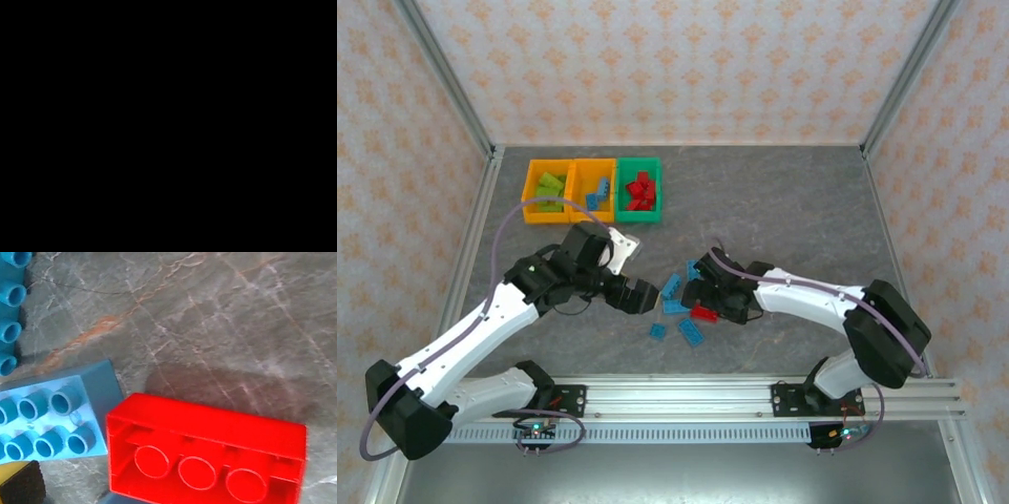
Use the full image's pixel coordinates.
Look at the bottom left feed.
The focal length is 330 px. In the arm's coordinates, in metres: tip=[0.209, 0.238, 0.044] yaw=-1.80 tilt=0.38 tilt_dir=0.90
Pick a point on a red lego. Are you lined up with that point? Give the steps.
Red lego: pixel (207, 466)
Spot straight below the gripper: (214, 456)
Error right in the image: about -0.003 m
Error up in the image: about -0.005 m
Image right, in the arm's axes = (cos(yaw), sin(yaw)) = (cos(-1.80), sin(-1.80)) = (-0.227, -0.974)
Image up, in the arm's axes = (-sin(yaw), cos(yaw)) = (0.974, -0.227)
Move = error right * image right + error up * image up = -0.003 * (-0.227, -0.974) + (-0.005) * (0.974, -0.227) = (-0.004, 0.004) m
New position = tip + move = (0.209, 0.238) + (-0.004, 0.004) = (0.205, 0.242) m
Length of the move = sqrt((-0.004)^2 + 0.004^2) = 0.006 m
Lined up (within 0.02 m)? 0.006 < 0.02, so yes
